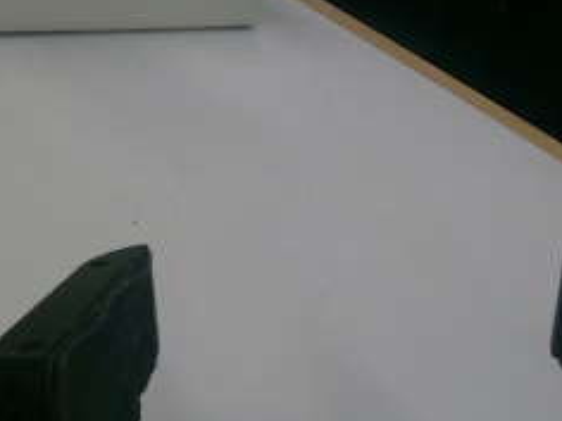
- When you look at this picture and think about how far things are from the camera, which would you say is nearer, the surface at 377,415 or the surface at 220,253?
- the surface at 377,415
- What distance is the surface at 298,360 from the camera at?
- 0.200 m
- Along the viewing direction, how far away is the surface at 336,410?
- 0.186 m
- The surface at 258,70 closer than the surface at 534,274?
- no
- In the actual world, the surface at 258,70 is how far from the surface at 220,253?
- 0.212 m
- Tell me the distance from the viewpoint to the surface at 494,191.
- 0.346 m
- Kindly provide the distance between the surface at 298,360 and the surface at 494,191.
- 0.214 m
